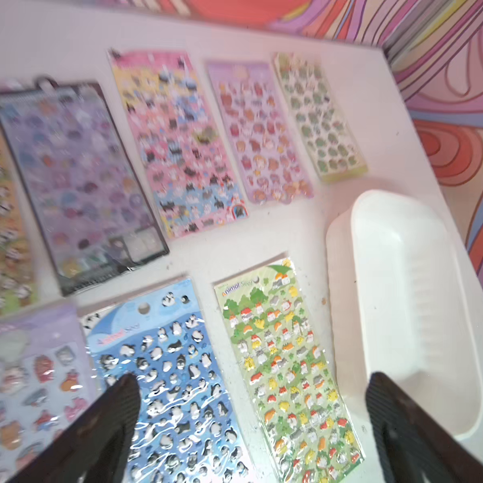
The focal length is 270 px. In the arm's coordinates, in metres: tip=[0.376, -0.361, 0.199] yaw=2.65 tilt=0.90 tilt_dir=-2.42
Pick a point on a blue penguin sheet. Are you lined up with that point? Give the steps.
Blue penguin sheet: pixel (173, 376)
Where the gripper would land if lowered straight down: (173, 363)
Offset right in the image ≈ 0.001 m
Offset up in the image ≈ -0.010 m
Image right, in the arm's axes = (cos(yaw), sin(yaw)) = (cos(2.65), sin(2.65)) = (-0.882, 0.472)
Image up, in the arm's axes = (-sin(yaw), cos(yaw)) = (-0.472, -0.882)
Move = offset right × image right + offset up × image up = 0.001 × (-0.882, 0.472) + (-0.010) × (-0.472, -0.882) = (0.004, 0.009) m
New position = tip + move = (0.376, -0.361) + (0.004, 0.009) = (0.380, -0.352) m
Distance to move = √(0.004² + 0.009²) = 0.010 m
Lined up (within 0.02 m)? 0.010 < 0.02, so yes
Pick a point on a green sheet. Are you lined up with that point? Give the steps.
Green sheet: pixel (286, 360)
Where the gripper would land if lowered straight down: (173, 363)
Offset right in the image ≈ 0.118 m
Offset up in the image ≈ 0.001 m
Image right, in the arm's axes = (cos(yaw), sin(yaw)) = (cos(2.65), sin(2.65)) = (-0.882, 0.472)
Image up, in the arm's axes = (-sin(yaw), cos(yaw)) = (-0.472, -0.882)
Move = offset right × image right + offset up × image up = 0.118 × (-0.882, 0.472) + 0.001 × (-0.472, -0.882) = (-0.105, 0.055) m
New position = tip + move = (0.376, -0.361) + (-0.105, 0.055) = (0.271, -0.306) m
Distance to move = √((-0.105)² + 0.055²) = 0.119 m
Lined up (within 0.02 m)? 0.119 ≥ 0.02, so no
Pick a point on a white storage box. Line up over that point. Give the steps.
White storage box: pixel (407, 300)
Where the gripper would land if lowered straight down: (173, 363)
Offset right in the image ≈ 0.311 m
Offset up in the image ≈ 0.068 m
Image right, in the arm's axes = (cos(yaw), sin(yaw)) = (cos(2.65), sin(2.65)) = (-0.882, 0.472)
Image up, in the arm's axes = (-sin(yaw), cos(yaw)) = (-0.472, -0.882)
Move = offset right × image right + offset up × image up = 0.311 × (-0.882, 0.472) + 0.068 × (-0.472, -0.882) = (-0.306, 0.087) m
New position = tip + move = (0.376, -0.361) + (-0.306, 0.087) = (0.070, -0.274) m
Distance to move = √((-0.306)² + 0.087²) = 0.318 m
Already lined up (within 0.02 m)? 0.318 ≥ 0.02, so no
